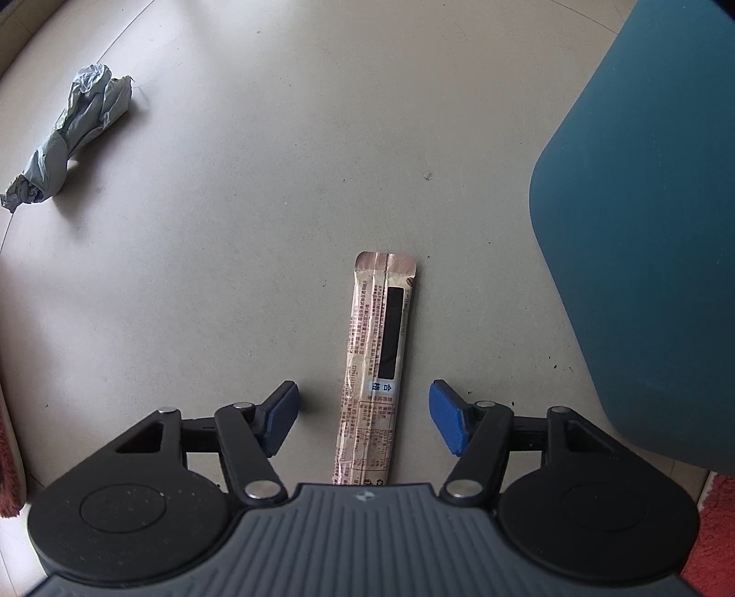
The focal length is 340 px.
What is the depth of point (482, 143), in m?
0.169
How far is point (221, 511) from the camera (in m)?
0.050
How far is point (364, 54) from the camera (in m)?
0.180
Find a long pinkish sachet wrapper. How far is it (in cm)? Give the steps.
Location: (375, 363)
Edge pixels: (345, 367), (401, 373)
Size in the image = √((401 − 345)² + (373 − 367)²) = 56 px
Real size ≈ 2.4 cm
Distance from the camera = focal length × real size ÷ size in the image = 340 × 2.4 ÷ 56 = 14.6 cm
